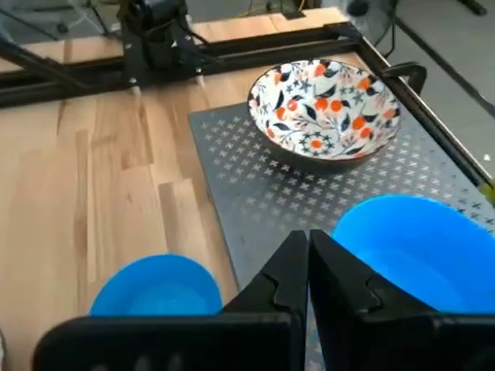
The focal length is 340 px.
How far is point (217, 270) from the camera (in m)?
0.39
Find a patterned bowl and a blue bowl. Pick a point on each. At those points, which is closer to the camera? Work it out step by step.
Patterned bowl: at (324, 107), depth ≈ 32.0 cm
Blue bowl: at (163, 287), depth ≈ 36.1 cm
Depths: 32.0 < 36.1
Answer: patterned bowl
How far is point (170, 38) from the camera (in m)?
0.54
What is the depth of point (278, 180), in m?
0.29
